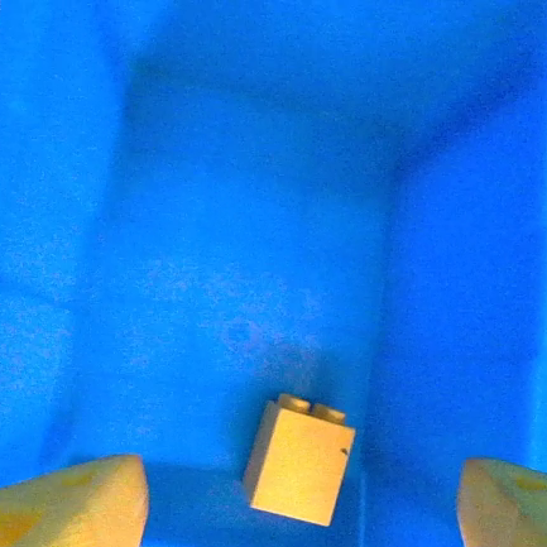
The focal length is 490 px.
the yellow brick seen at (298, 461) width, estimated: 1.5 in
